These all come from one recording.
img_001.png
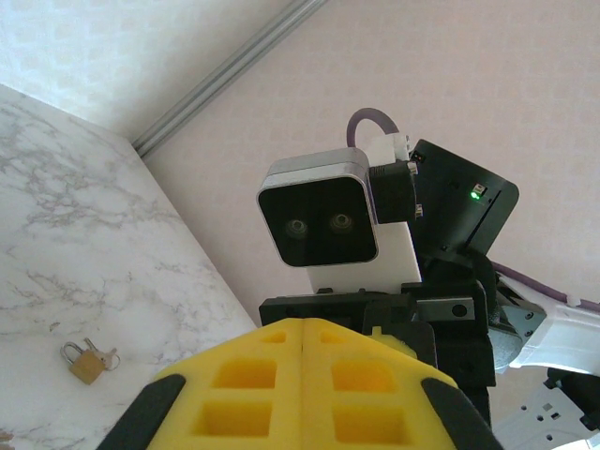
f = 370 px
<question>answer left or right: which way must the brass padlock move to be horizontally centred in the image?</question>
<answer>right</answer>
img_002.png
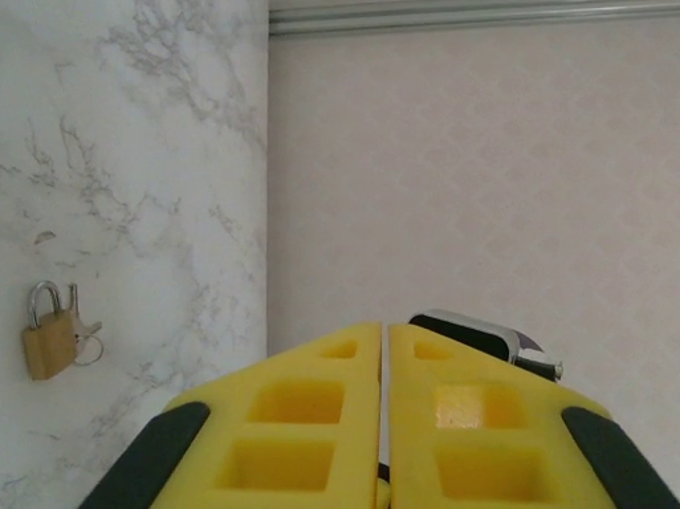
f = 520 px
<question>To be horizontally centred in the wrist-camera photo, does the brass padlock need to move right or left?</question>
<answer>right</answer>
